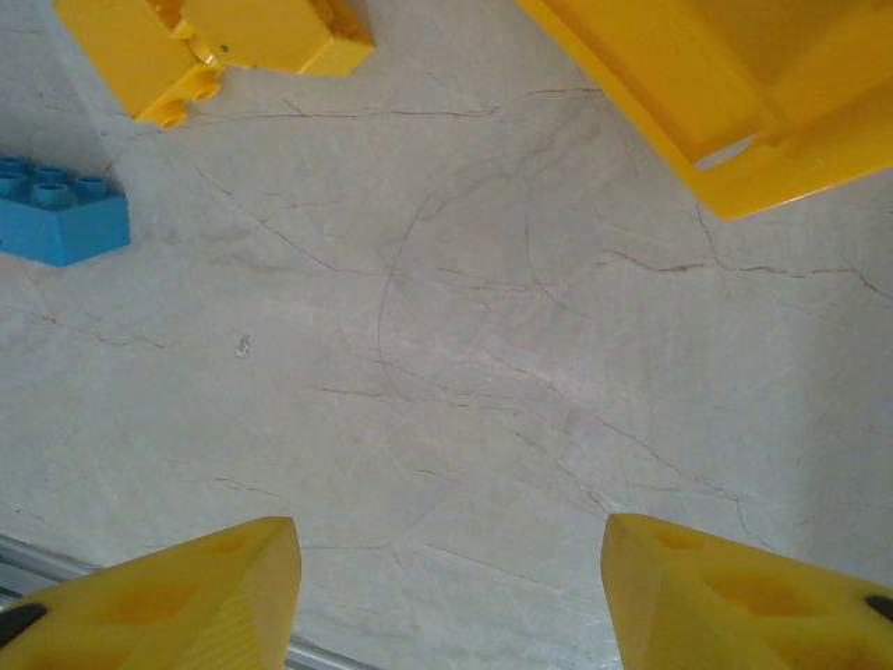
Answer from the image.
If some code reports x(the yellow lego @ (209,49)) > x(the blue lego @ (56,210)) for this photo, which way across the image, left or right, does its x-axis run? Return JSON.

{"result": "right"}

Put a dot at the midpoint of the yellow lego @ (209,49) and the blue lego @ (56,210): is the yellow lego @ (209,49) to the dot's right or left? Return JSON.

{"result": "right"}

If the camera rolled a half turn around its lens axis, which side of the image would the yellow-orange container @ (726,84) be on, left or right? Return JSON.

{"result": "left"}

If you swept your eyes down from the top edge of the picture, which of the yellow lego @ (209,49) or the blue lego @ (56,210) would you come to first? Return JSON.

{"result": "the yellow lego"}

